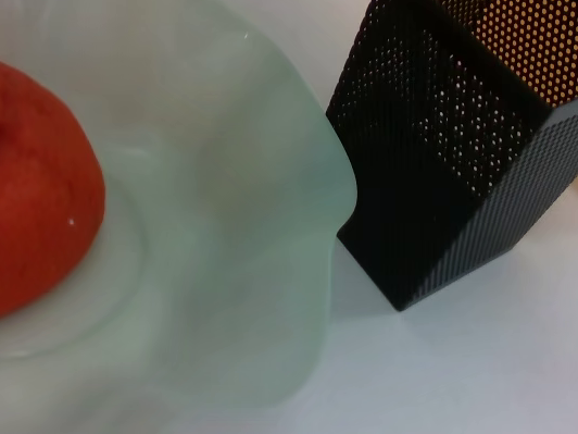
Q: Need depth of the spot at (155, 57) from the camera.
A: 0.274m.
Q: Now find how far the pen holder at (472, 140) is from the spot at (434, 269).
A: 0.057m.
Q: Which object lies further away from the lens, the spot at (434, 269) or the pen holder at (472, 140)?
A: The spot at (434, 269).
